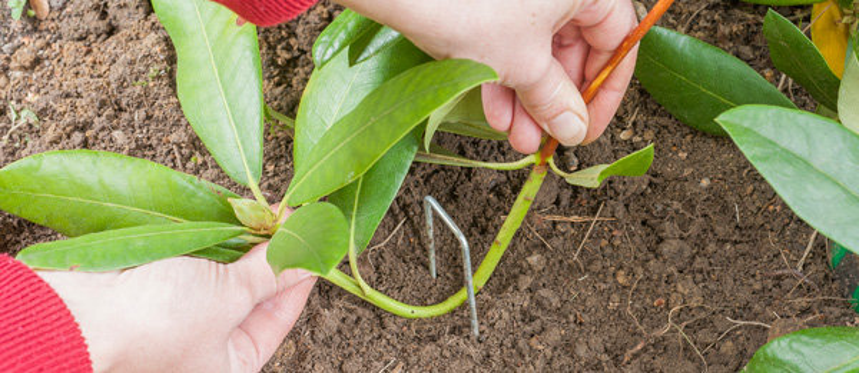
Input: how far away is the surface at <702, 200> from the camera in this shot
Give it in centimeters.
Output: About 55.9 cm.
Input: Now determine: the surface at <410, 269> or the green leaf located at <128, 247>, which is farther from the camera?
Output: Looks like the surface at <410, 269>.
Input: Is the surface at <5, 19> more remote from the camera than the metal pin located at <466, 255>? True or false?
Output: true
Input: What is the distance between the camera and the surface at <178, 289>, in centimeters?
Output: That's 45.2 cm.
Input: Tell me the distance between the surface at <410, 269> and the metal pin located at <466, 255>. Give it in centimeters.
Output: ~6.5 cm
